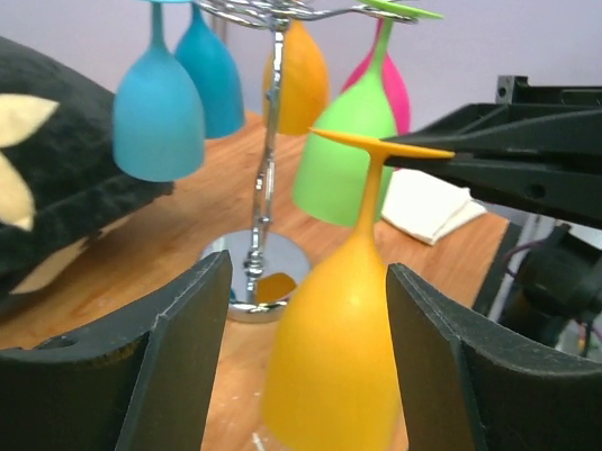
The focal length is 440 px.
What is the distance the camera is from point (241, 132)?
85.6 cm

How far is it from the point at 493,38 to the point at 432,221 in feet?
1.01

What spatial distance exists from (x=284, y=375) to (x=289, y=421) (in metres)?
0.03

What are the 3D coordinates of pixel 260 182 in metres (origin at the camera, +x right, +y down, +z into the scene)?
(-0.041, -0.044, 0.453)

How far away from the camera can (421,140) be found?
227 millimetres

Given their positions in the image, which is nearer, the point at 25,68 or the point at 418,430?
the point at 418,430

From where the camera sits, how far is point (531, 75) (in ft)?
2.21

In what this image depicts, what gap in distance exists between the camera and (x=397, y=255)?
2.060ft

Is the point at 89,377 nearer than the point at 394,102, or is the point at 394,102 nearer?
the point at 89,377

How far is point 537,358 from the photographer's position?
0.07 m

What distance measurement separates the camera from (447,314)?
9.7 cm

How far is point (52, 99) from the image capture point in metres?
0.42

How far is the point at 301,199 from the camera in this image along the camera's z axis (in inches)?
14.45

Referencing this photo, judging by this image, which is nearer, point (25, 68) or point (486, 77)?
point (25, 68)

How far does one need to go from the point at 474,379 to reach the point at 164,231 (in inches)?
22.75

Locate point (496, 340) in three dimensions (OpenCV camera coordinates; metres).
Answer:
(0.037, 0.022, 0.083)

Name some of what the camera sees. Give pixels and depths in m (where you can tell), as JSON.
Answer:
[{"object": "chrome rack", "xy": [270, 155], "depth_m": 0.427}, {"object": "yellow wine glass", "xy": [331, 372]}]

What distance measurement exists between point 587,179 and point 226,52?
0.37 meters
